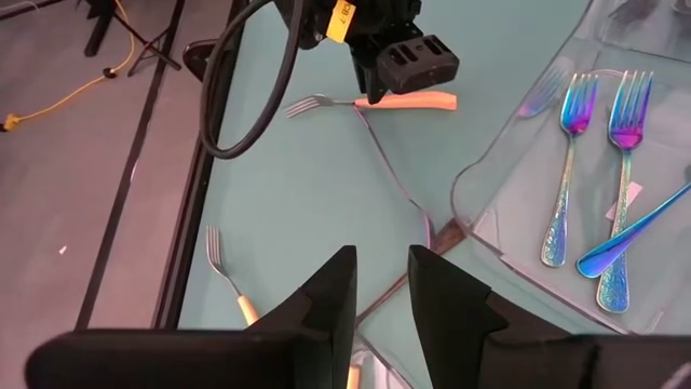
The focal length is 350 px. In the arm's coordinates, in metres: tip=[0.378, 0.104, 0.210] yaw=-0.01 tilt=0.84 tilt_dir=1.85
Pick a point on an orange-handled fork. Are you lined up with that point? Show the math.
Orange-handled fork: at (430, 98)
Where the gripper would land if lowered vertically: (439, 326)
Error right in the image ≈ 0.018 m (as if seen from straight overhead; perspective puts the point's pixel left of the landing spot)
Error up in the image ≈ 0.221 m
Image right, in the arm's axes = (cos(yaw), sin(yaw)) = (cos(-0.01), sin(-0.01)) = (1.000, -0.010)
Image up, in the arm's axes = (-sin(yaw), cos(yaw)) = (0.010, 1.000)
Move = error right × image right + error up × image up = 0.018 × (1.000, -0.010) + 0.221 × (0.010, 1.000) = (0.020, 0.221) m
Target = tip + move = (0.378, 0.104) + (0.020, 0.221) = (0.398, 0.325) m
Length of the move = √(0.020² + 0.221²) = 0.222 m
Lined up (within 0.02 m)? 0.222 ≥ 0.02, so no
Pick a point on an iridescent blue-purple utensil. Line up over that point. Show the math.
Iridescent blue-purple utensil: at (598, 259)
Where the gripper would land if lowered vertically: (439, 326)
Error right in the image ≈ 0.128 m
Error up in the image ≈ 0.043 m
Image right, in the arm's axes = (cos(yaw), sin(yaw)) = (cos(-0.01), sin(-0.01)) = (1.000, -0.010)
Image up, in the arm's axes = (-sin(yaw), cos(yaw)) = (0.010, 1.000)
Move = error right × image right + error up × image up = 0.128 × (1.000, -0.010) + 0.043 × (0.010, 1.000) = (0.128, 0.042) m
Target = tip + move = (0.378, 0.104) + (0.128, 0.042) = (0.506, 0.146) m
Length of the move = √(0.128² + 0.042²) = 0.135 m
Lined up before moving (within 0.02 m)? 0.135 ≥ 0.02, so no
